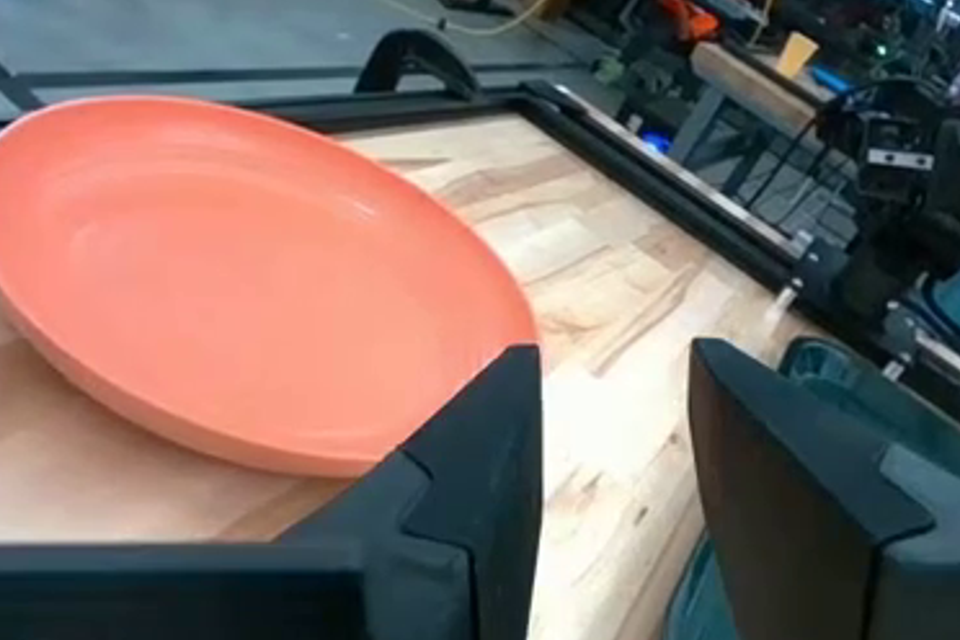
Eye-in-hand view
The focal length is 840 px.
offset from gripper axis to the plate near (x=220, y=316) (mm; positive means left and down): [148, 102]
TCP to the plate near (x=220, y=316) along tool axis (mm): 230
